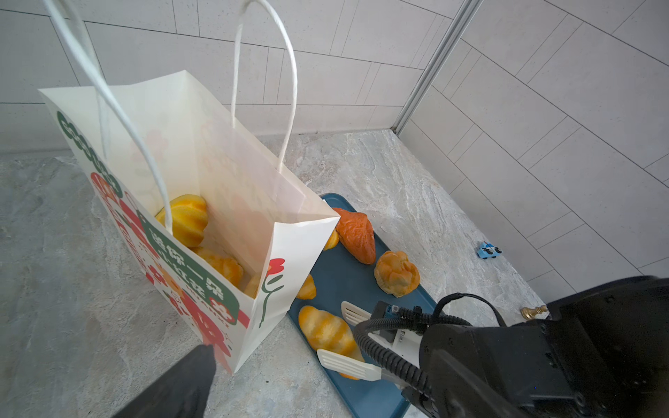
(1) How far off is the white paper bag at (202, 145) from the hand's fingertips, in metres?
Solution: 0.272 m away.
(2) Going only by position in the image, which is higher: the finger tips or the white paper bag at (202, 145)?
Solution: The white paper bag at (202, 145) is higher in the image.
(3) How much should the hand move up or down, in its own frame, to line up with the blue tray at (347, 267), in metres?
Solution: Move 0.204 m down.
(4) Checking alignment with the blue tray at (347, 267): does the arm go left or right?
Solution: Right for the blue tray at (347, 267).
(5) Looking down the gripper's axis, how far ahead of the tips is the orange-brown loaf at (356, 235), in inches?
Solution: 14.0 in forward.
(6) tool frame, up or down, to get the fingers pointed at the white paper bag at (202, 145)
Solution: Move up.
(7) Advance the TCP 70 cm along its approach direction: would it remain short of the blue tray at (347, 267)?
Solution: no
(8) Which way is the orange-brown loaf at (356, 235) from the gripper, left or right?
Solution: Right, as far as I can tell.
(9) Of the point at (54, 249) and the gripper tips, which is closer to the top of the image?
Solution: The point at (54, 249) is nearer the top of the image than the gripper tips.
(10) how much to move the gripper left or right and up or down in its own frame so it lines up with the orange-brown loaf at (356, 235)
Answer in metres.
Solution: Go 0.074 m right and 0.151 m down.
